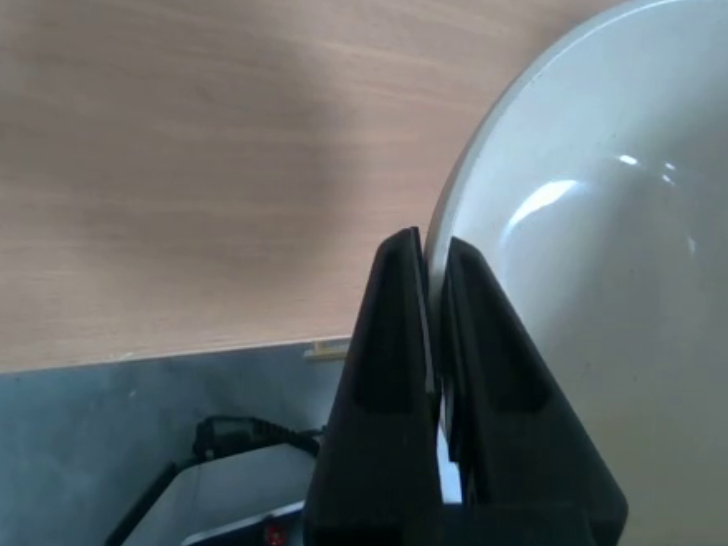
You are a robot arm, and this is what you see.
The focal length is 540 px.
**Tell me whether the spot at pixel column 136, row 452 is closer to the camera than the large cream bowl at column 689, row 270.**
No

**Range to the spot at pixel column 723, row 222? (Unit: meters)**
0.166 m

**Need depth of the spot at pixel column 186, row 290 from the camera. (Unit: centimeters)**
20.5 cm

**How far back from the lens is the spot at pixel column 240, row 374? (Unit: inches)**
38.3 in

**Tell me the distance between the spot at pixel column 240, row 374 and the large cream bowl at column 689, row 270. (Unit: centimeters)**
88.4 cm

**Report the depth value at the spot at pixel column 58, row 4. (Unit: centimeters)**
20.8 cm

